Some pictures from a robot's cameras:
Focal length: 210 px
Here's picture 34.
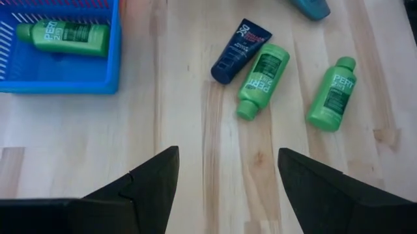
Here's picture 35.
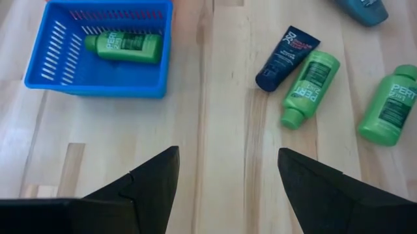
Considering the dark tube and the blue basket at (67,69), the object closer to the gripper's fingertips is the dark tube.
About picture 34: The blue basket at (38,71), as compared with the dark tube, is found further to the left in the image.
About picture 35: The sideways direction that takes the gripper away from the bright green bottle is right.
